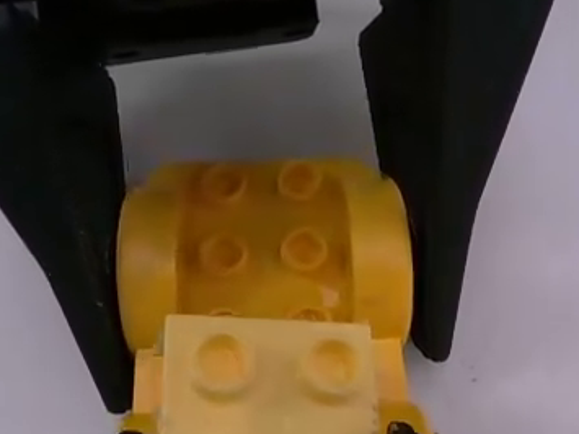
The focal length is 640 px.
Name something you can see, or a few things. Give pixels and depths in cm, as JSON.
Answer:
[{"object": "pale yellow four-stud block", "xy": [278, 395], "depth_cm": 9.1}]

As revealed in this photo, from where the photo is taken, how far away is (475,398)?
140 mm

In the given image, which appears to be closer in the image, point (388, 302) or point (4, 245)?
point (388, 302)

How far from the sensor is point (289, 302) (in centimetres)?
12.0

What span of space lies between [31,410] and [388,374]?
79 millimetres

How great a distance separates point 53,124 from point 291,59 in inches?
3.92

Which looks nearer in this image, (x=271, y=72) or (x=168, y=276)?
(x=168, y=276)

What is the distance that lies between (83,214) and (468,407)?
9.0cm

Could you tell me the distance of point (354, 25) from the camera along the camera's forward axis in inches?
7.59

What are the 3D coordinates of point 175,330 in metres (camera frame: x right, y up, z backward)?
(-0.017, -0.017, -0.093)

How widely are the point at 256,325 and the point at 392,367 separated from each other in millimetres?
32

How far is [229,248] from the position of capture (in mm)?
121

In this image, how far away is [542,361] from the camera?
0.474 feet

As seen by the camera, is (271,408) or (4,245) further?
(4,245)

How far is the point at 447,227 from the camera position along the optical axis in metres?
0.116

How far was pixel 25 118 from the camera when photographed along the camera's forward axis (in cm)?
9.6

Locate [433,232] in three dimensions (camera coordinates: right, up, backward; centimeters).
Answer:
(2.6, -0.3, -11.7)

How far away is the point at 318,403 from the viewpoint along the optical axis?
9.2cm
